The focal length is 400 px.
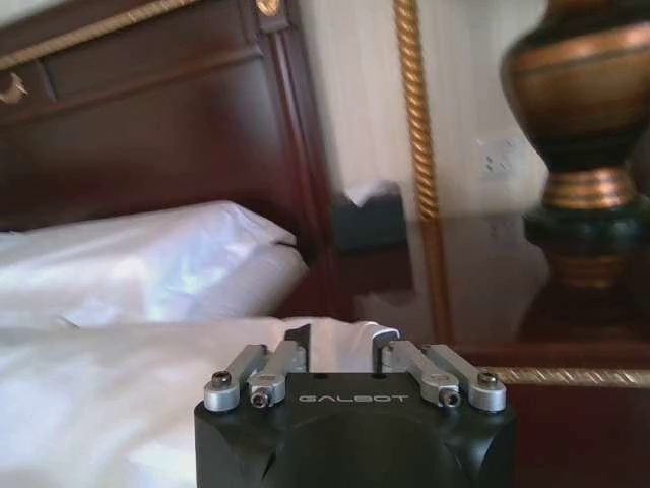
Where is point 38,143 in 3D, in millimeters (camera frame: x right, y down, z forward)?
(-780, -283, 1089)

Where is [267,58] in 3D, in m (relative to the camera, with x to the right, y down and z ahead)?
(-0.107, -0.381, 0.804)

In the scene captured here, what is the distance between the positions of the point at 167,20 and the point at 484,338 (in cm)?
89.8

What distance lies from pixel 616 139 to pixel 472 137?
30.9 centimetres

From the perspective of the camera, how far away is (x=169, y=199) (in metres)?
1.018

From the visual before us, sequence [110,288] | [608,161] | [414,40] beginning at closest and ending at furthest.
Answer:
[608,161] < [110,288] < [414,40]

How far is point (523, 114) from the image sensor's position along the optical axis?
0.517 m

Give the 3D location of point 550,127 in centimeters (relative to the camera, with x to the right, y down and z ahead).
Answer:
(28.8, -14.8, 49.3)

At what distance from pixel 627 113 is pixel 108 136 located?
1.062 meters

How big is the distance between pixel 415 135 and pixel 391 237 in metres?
0.259

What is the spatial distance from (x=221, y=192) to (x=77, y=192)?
46.6cm

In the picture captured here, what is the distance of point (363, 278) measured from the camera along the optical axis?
54.8cm

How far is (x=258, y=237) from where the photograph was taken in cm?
82.7

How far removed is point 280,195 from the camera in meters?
0.912

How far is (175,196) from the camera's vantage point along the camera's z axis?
1010 mm

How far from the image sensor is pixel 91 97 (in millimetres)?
982

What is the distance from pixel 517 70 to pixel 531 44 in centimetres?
3.1

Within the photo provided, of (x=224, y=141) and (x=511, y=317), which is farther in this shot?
(x=224, y=141)

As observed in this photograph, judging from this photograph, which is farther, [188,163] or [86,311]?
[188,163]

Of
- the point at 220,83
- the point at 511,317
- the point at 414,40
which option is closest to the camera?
the point at 511,317

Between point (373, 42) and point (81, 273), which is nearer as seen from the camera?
point (81, 273)

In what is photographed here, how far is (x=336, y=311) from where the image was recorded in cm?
47.4

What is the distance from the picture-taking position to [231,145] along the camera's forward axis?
913 millimetres
